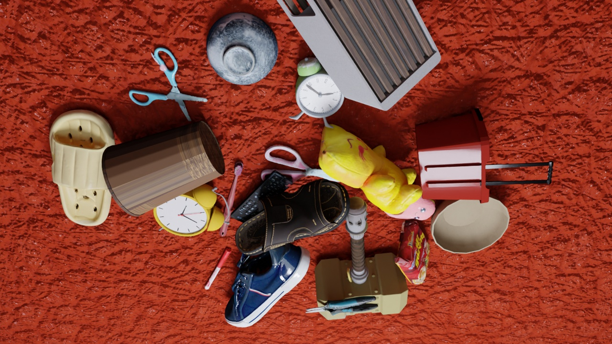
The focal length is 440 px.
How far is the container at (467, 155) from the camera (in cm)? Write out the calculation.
Opposite edges: (418, 163), (552, 163)
True span parallel to the image plane ≈ 23.3 cm
Span in the image = 552 - 418 = 134 px
Distance = focal length × true span / span in the image = 440 × 23.3 / 134 = 76.5 cm
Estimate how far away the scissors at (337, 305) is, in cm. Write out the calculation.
Opposite edges: (305, 310), (376, 304)
True span parallel to the image plane ≈ 14.5 cm
Span in the image = √((376 - 305)² + (310 - 304)²) = 71 px
Distance = focal length × true span / span in the image = 440 × 14.5 / 71 = 89.9 cm
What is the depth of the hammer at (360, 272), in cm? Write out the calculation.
Opposite edges: (357, 196), (357, 314)
True span parallel to the image plane ≈ 23.2 cm
Span in the image = 314 - 196 = 118 px
Distance = focal length × true span / span in the image = 440 × 23.2 / 118 = 86.5 cm
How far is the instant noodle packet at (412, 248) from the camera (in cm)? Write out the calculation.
Opposite edges: (417, 221), (406, 279)
True span parallel to the image plane ≈ 12.0 cm
Span in the image = √((417 - 406)² + (279 - 221)²) = 59 px
Distance = focal length × true span / span in the image = 440 × 12.0 / 59 = 89.5 cm
